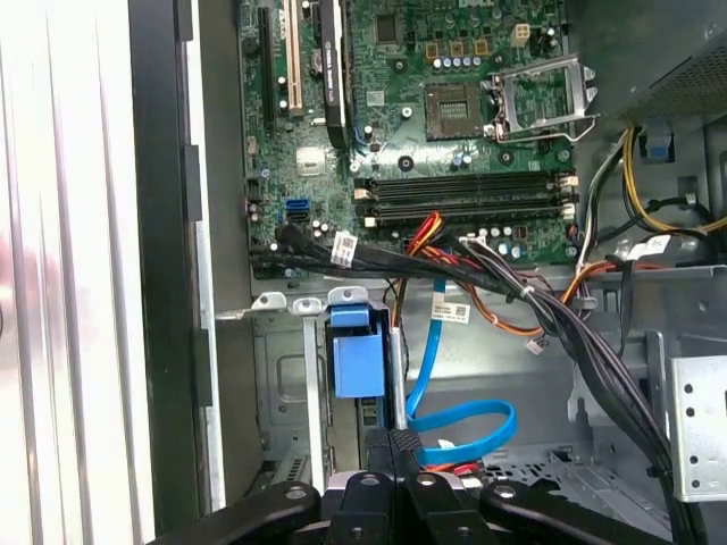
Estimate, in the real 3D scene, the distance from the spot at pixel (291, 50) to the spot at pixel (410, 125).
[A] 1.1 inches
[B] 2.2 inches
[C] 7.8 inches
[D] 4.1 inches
[D] 4.1 inches
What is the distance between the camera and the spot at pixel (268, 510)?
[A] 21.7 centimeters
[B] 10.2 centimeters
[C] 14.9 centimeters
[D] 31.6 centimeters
[B] 10.2 centimeters
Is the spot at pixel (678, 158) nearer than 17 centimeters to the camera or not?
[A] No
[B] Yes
[A] No
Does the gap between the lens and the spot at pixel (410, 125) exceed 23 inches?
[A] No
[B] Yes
[A] No
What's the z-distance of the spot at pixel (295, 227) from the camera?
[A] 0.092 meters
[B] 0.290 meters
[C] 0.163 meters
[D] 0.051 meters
[B] 0.290 meters
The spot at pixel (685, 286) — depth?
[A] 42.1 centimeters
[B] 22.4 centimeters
[B] 22.4 centimeters
